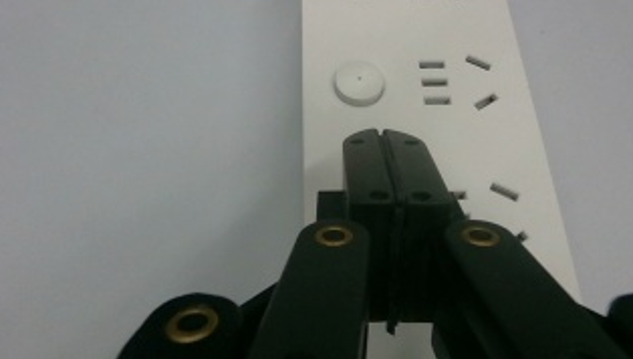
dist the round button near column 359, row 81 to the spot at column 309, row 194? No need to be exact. 4 cm
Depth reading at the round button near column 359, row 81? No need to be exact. 13 cm
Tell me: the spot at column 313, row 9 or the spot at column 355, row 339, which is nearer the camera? The spot at column 355, row 339
